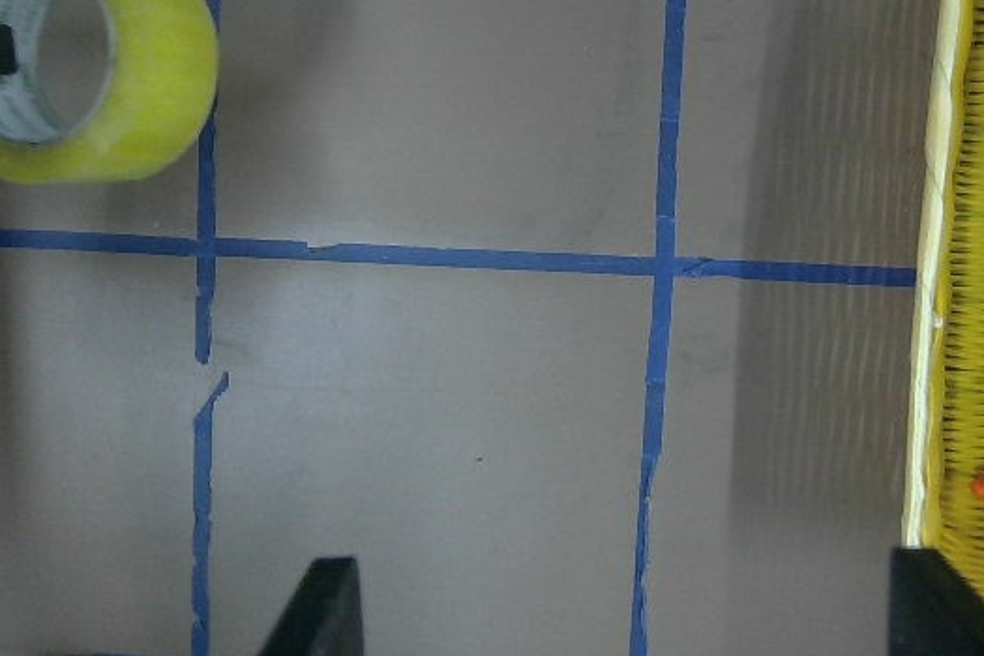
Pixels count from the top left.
To line the gripper up with the tape near <132, 53>, it should move 7.4 in left and 4.8 in up.
The axial distance from the jaws to the tape near <132, 53> is 8.3 in.
